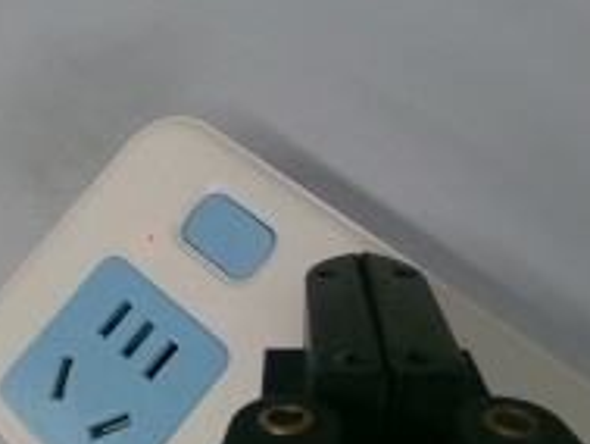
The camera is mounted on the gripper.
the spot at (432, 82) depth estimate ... 6.2 inches
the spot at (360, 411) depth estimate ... 3.0 inches
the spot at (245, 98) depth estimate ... 6.7 inches
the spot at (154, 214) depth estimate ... 5.1 inches
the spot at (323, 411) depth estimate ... 2.8 inches
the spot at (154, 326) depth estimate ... 4.8 inches
